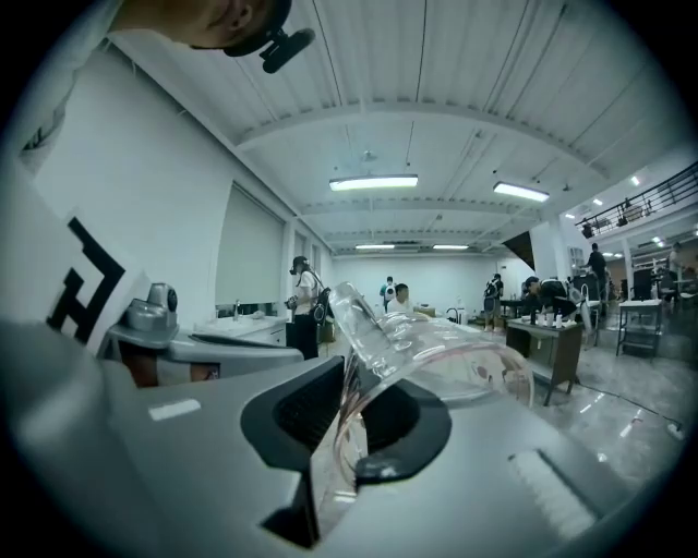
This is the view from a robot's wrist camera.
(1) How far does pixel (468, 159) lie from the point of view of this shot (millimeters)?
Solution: 1651 mm
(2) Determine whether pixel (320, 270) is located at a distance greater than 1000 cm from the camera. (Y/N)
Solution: N
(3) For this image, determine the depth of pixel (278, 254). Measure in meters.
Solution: 3.030 m
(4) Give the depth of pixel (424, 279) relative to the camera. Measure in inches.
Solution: 195.1 in
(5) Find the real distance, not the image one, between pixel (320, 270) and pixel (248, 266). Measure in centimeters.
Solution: 242.5 cm
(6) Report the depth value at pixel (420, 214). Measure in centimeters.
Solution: 335.0 cm
